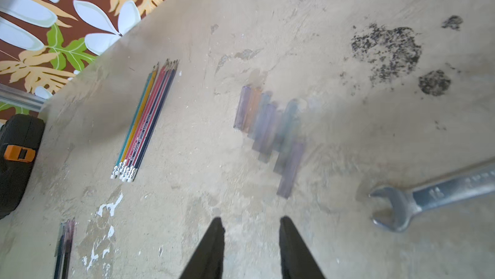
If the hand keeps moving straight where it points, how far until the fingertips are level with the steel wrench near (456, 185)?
3.4 centimeters ahead.
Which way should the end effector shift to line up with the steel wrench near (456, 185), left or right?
Easy: right.
